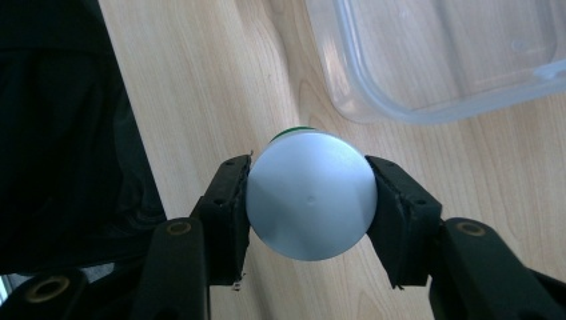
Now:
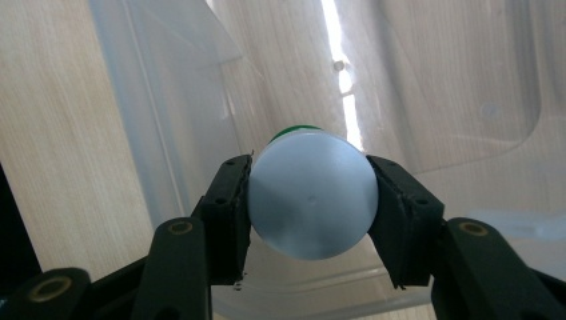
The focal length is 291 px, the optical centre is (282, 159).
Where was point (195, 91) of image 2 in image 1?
[292, 37]
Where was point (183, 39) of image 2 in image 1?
out of view
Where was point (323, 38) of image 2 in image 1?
out of view
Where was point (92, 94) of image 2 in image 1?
[209, 42]
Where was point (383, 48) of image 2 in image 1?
[436, 1]
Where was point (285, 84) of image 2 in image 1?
[362, 30]
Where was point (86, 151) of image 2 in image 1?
[202, 88]
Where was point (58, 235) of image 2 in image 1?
[175, 161]
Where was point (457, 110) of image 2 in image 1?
[494, 45]
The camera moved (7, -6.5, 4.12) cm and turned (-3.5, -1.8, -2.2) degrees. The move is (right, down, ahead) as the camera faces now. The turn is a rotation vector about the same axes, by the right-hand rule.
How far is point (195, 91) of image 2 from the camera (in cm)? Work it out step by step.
Same point in image 1: (292, 37)
Lens distortion: small
With the camera's turn undone = (292, 37) rotated by (3.5, 1.8, 2.2) degrees = (307, 16)
Parallax in x = 307 - 195 = 112 px
Pixels from centre = 307 - 282 = 25 px
Depth = (focal length * move right - pixels from centre * move ahead) / parallax = (291 * 7 - 25 * 4.12) / 112 = (2037 - 103) / 112 = 1934 / 112 = 17.3 cm
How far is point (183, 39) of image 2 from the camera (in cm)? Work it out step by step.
Same point in image 1: out of view, so can't triangulate
Depth by eye: about 16.8 cm
